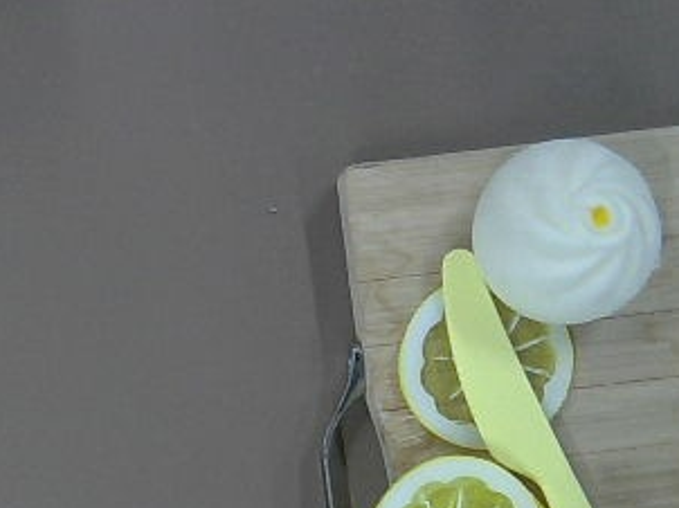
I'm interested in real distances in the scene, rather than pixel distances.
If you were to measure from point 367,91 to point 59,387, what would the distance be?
15.3 centimetres

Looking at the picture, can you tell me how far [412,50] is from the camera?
39.2cm

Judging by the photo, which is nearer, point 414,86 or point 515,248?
point 515,248

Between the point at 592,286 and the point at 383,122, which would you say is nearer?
the point at 592,286

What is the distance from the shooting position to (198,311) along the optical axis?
1.209 feet

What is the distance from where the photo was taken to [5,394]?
35.6cm

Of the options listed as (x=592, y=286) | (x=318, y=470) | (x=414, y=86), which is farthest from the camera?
(x=414, y=86)

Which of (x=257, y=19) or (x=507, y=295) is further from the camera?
(x=257, y=19)

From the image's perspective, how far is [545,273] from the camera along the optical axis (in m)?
0.34

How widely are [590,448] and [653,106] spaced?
12.6cm

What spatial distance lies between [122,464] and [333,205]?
119 millimetres

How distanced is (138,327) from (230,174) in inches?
2.52

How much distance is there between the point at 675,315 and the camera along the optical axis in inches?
14.79

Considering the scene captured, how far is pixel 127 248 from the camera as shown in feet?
1.21

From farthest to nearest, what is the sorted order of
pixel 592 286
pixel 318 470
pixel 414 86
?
pixel 414 86, pixel 318 470, pixel 592 286

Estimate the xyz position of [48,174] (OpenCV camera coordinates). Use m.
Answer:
(-0.104, -0.029, 0.369)

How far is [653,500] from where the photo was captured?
14.39 inches

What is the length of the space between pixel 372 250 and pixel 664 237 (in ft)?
0.33

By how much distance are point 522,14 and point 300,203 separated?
10.6 cm

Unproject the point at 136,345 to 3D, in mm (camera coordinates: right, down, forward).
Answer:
(-72, 32, 364)

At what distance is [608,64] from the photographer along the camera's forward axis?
0.40 metres

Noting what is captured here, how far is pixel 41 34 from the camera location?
0.38 meters

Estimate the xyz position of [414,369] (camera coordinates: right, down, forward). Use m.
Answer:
(0.025, 0.039, 0.355)
